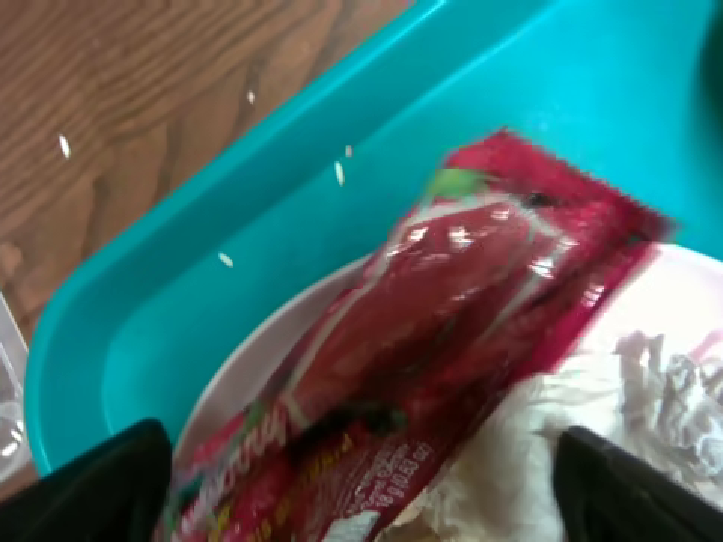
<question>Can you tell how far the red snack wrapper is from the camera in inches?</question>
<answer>3.5 inches</answer>
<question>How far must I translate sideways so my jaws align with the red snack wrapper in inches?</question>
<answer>right by 1.0 inches</answer>
